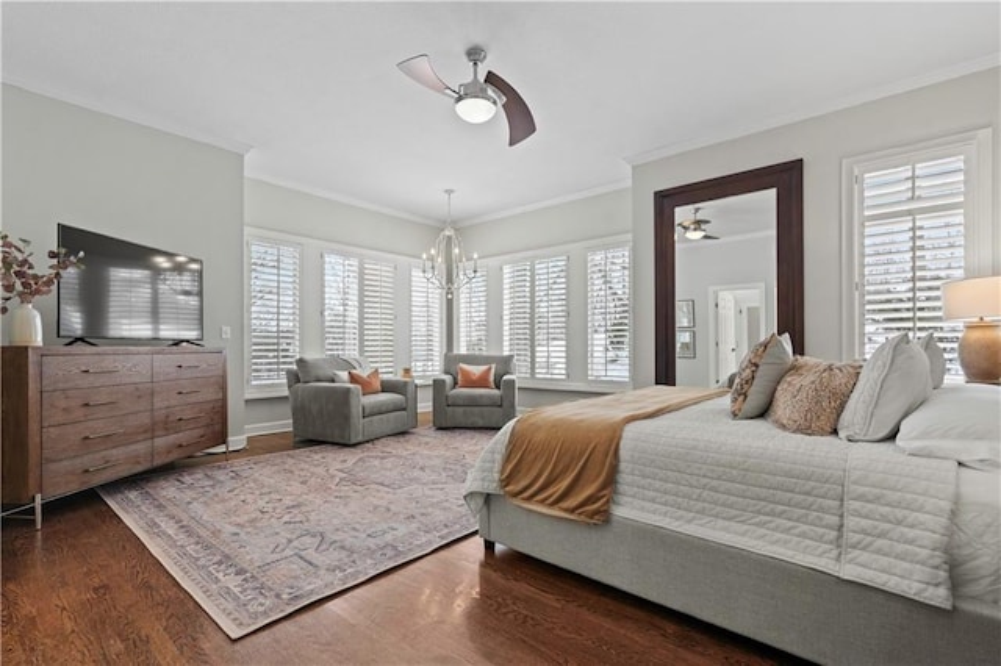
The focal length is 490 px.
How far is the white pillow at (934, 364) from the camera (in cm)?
191.3
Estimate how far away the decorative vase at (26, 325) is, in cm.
281.6
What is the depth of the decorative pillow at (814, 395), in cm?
185.6
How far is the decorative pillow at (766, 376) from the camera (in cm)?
213.9
